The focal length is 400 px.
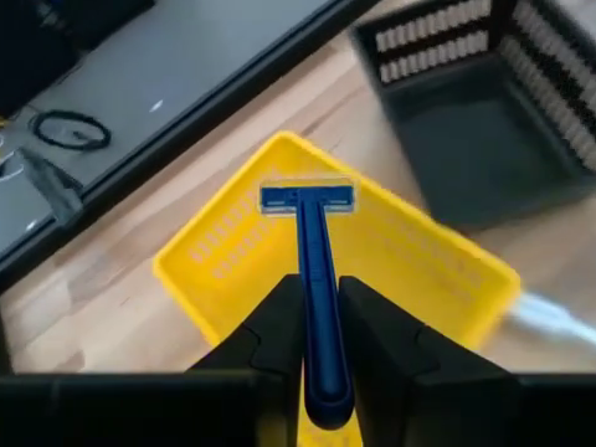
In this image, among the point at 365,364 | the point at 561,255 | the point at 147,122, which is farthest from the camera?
the point at 147,122

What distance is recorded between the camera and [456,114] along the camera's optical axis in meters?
0.279

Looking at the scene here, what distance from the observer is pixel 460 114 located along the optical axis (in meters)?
0.278

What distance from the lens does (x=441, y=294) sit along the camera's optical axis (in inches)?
8.74

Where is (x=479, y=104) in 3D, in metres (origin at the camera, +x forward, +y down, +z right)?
(0.277, -0.081, 0.123)

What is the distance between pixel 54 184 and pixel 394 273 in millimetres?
283

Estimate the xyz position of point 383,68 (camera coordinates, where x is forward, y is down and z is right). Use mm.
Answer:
(281, -107, 59)

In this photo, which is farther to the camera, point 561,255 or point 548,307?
point 561,255

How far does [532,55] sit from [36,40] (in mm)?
2242

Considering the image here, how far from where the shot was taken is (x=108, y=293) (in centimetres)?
29.5

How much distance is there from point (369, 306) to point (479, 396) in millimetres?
44

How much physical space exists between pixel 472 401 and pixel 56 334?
12.80 inches

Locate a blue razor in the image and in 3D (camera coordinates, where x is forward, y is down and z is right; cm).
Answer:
(316,281), at (10.4, 1.5, 0.4)

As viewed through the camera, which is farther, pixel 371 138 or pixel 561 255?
pixel 371 138

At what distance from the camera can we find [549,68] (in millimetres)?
242

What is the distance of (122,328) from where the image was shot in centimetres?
27.8

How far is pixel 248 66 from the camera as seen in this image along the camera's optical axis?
0.336m

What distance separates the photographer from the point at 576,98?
227 millimetres
